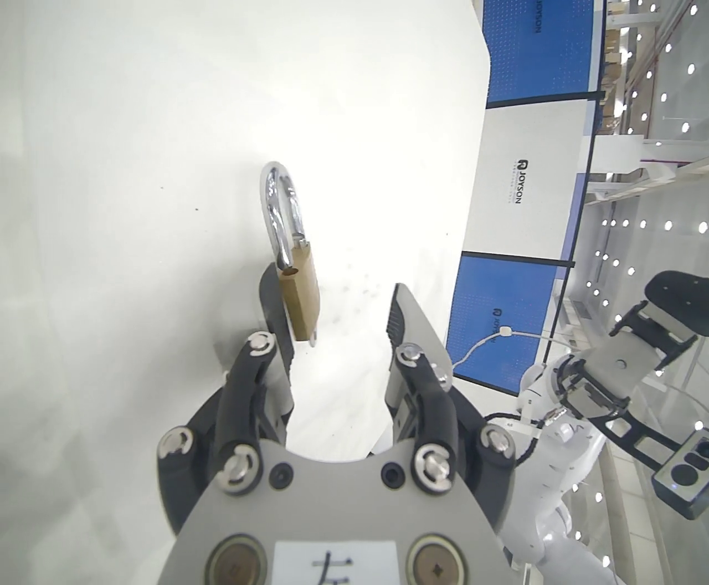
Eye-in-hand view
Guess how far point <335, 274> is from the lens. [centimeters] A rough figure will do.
Roughly 19 cm.
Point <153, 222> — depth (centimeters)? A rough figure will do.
Its depth is about 9 cm.
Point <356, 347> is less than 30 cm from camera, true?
yes
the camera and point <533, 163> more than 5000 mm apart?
no
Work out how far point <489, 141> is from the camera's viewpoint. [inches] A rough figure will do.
It's 96 in away.
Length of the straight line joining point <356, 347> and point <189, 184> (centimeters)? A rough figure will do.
It comes to 19 cm.
